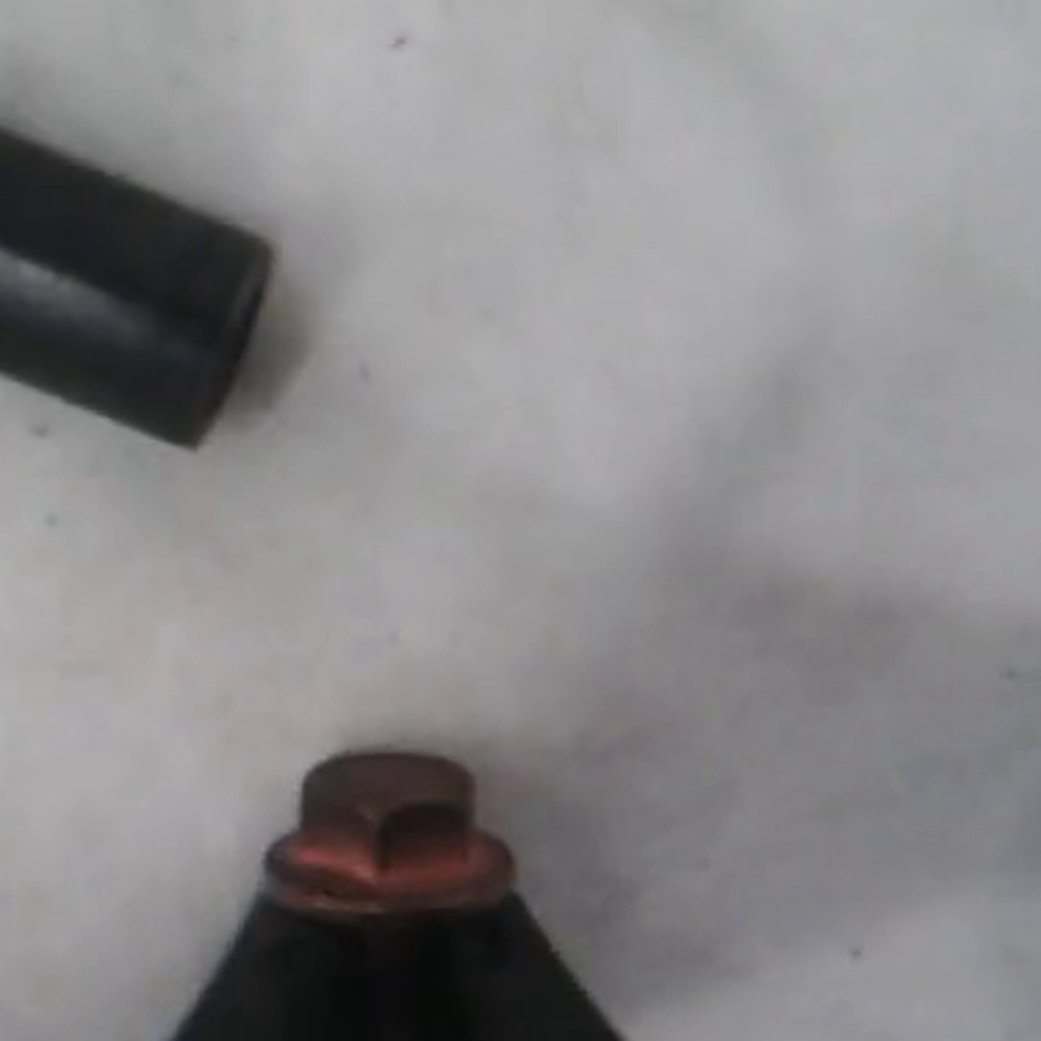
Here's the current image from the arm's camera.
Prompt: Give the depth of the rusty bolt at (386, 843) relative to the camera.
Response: 10.5 centimetres

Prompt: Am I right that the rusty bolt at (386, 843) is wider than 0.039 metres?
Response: no

